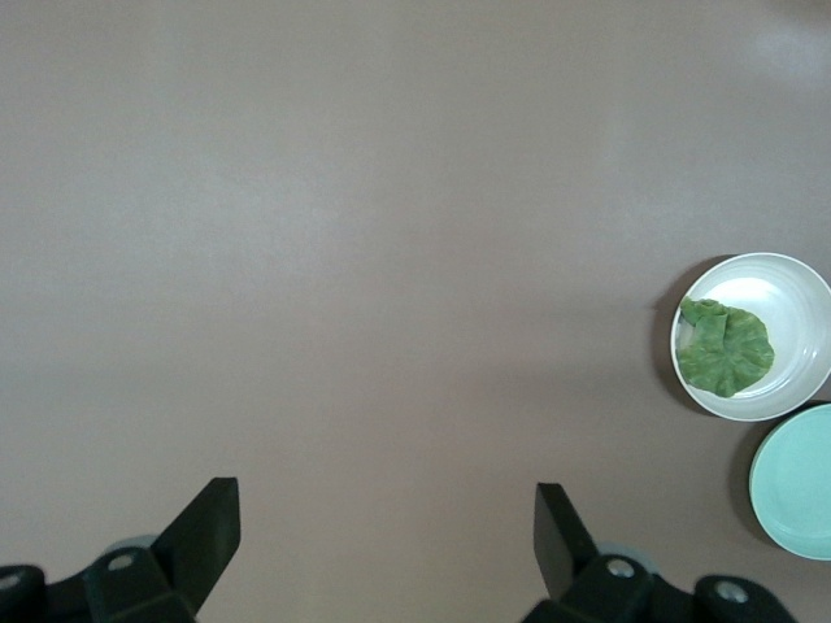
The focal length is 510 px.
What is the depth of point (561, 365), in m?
0.606
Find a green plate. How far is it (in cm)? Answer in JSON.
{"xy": [799, 482], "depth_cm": 61.8}
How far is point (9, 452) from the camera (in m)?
0.616
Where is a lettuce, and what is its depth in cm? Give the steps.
Position in the image: (727, 348)
Edges: (677, 345), (773, 353)
Apparent size = sqrt((773 - 677)**2 + (353 - 345)**2) = 96 px
Real size ~ 10.7 cm
Depth = focal length * real size / apparent size = 510 * 10.7 / 96 = 56.8 cm
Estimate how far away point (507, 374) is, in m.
0.607
